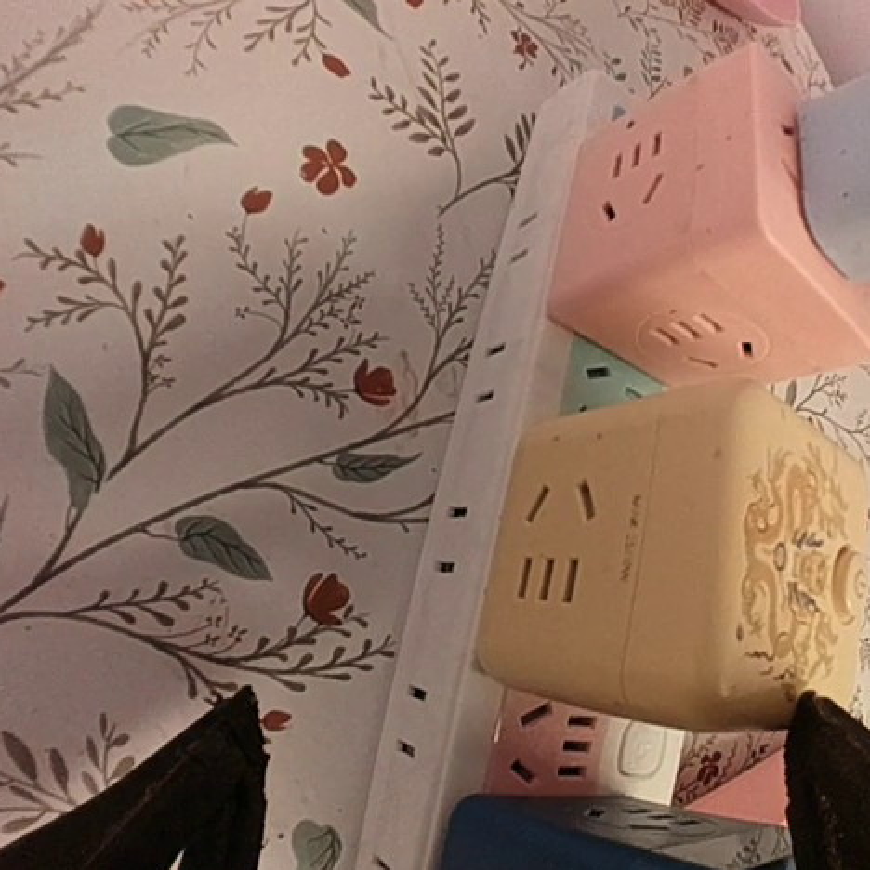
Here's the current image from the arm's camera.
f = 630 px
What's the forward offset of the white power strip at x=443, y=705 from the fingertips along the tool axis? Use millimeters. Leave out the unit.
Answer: 21
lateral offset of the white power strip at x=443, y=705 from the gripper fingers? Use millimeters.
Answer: left: 16
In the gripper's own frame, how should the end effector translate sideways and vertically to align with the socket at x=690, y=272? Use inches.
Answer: right: 1.3 and up: 2.5
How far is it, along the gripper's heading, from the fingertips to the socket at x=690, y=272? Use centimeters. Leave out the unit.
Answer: 5.7
